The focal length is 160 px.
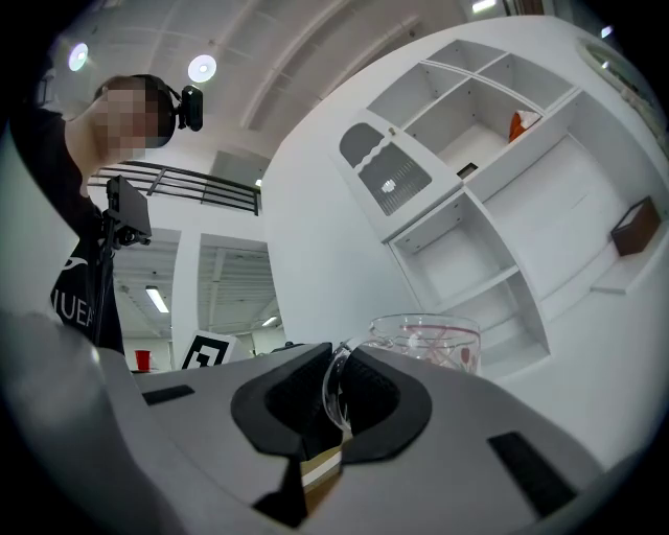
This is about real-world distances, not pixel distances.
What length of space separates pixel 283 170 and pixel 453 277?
6.841 ft

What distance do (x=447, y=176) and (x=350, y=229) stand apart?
2.044 ft

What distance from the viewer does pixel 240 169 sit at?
270.2 centimetres

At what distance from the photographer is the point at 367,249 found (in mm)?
844

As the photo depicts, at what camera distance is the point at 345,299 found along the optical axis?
932mm

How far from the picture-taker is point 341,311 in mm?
947

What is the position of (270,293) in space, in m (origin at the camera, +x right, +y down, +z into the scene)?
(-1.691, 0.670, 3.775)

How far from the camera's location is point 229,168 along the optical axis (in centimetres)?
256.4

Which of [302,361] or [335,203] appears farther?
[335,203]

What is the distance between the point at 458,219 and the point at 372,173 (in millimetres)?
367

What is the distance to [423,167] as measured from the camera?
404mm

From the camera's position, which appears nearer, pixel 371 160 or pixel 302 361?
pixel 302 361

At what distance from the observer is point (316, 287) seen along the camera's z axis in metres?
1.138

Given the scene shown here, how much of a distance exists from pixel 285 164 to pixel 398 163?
179.5 centimetres

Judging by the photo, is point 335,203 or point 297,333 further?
point 297,333

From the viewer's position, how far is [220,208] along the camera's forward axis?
1675 mm

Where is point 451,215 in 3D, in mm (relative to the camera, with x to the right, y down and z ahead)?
(374, -167, 441)

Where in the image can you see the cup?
[429,340]
